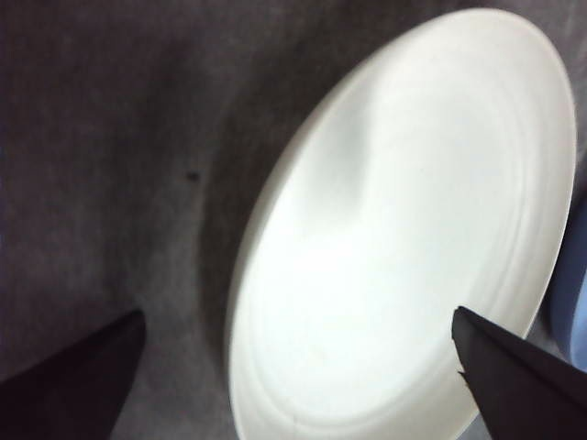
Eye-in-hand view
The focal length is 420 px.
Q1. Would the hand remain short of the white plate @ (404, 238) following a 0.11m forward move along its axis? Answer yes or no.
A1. no

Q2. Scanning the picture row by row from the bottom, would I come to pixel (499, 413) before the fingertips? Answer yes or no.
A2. yes

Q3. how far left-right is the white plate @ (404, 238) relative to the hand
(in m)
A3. 0.045 right

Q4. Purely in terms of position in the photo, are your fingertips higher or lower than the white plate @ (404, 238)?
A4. lower

